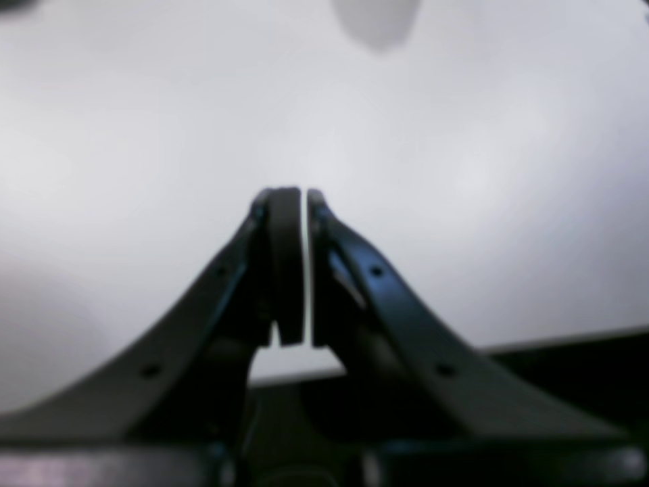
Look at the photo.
Q1. dist the point at (466,113) to the point at (119,225)? (in m)
A1. roughly 0.287 m

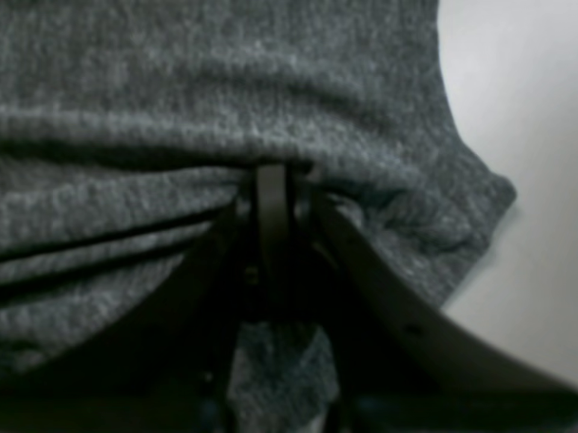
Q2. dist the point at (138,37) to the table @ (561,181)? (in m)
A2. roughly 0.176 m

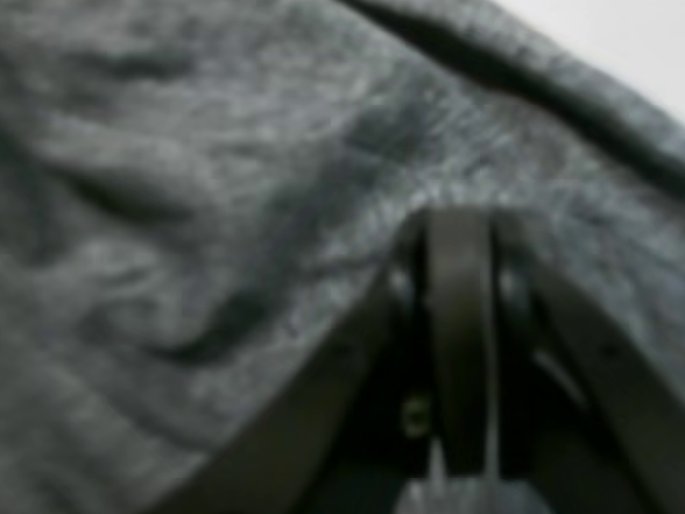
Q3. dist the point at (637,6) to the point at (348,402)? (in m)
A3. roughly 0.137 m

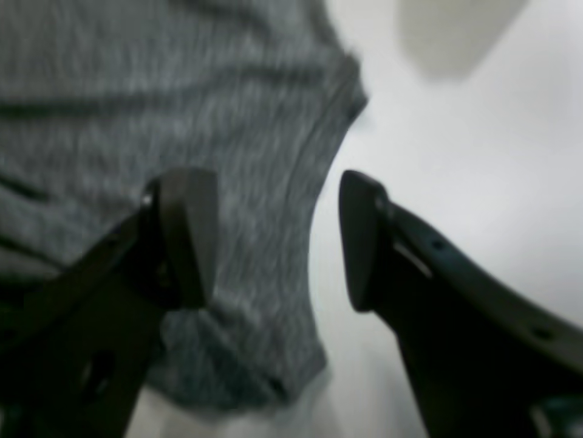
Q4. dist the point at (527,157) to the t-shirt @ (100,90)? (in m)
A4. roughly 0.270 m

